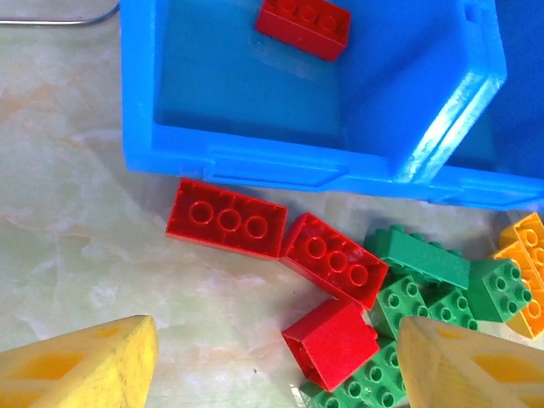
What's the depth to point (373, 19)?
226 mm
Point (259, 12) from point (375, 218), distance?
165 mm
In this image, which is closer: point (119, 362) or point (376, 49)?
Point (119, 362)
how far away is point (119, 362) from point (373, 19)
240 mm
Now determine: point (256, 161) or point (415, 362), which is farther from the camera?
Point (256, 161)
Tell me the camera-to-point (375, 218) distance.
250 mm
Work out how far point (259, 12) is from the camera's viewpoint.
233 mm
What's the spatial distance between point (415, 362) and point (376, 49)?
196 mm
